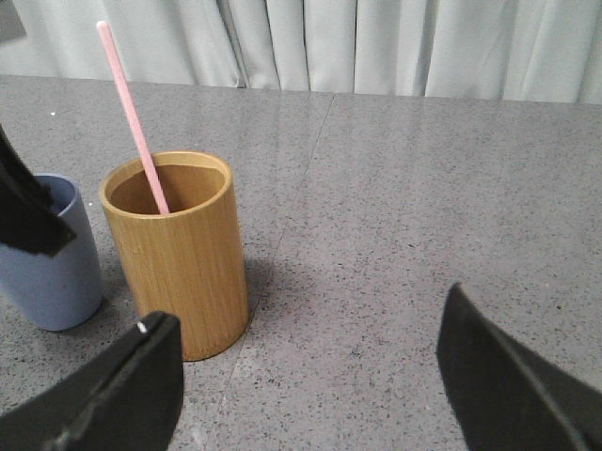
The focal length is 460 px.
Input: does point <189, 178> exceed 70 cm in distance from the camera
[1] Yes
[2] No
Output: 2
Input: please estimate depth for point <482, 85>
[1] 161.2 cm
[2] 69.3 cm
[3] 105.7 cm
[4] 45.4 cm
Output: 2
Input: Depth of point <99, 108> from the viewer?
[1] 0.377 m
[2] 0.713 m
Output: 2
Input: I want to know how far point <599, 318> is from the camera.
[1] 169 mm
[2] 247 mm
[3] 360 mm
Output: 3
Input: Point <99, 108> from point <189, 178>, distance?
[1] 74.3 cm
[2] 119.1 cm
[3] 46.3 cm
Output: 3
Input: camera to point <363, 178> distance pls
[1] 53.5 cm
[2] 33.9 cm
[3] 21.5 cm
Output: 1
